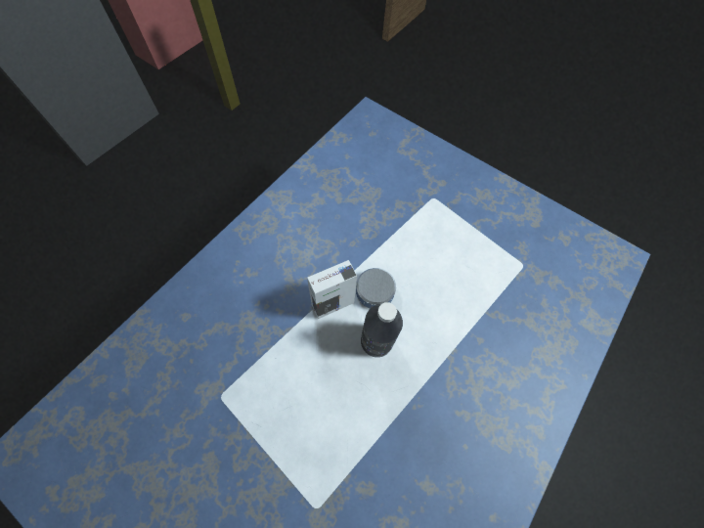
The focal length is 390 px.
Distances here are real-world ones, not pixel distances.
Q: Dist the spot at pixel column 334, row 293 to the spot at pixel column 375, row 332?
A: 0.118 meters
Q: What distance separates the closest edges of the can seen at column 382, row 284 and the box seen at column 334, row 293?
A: 0.011 meters
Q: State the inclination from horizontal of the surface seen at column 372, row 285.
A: 0 deg
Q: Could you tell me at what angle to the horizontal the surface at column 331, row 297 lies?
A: 90 deg
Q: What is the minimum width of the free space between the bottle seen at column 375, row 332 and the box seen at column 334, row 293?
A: 0.061 meters
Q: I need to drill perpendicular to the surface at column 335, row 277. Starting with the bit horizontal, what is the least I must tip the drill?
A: 89 deg
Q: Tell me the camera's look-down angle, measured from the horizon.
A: 64 deg
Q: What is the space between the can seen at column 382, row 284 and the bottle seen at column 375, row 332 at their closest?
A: 0.034 meters
